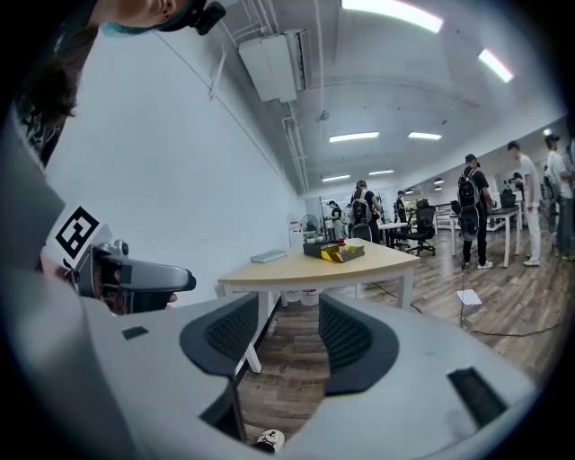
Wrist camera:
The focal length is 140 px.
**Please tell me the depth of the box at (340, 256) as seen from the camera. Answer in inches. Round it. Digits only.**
27

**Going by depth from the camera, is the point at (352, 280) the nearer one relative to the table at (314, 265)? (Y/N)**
Y

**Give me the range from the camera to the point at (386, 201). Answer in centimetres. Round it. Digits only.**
445

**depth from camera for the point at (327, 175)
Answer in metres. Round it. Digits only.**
5.27

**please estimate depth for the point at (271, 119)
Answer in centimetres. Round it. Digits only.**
265

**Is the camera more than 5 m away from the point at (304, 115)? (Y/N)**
N

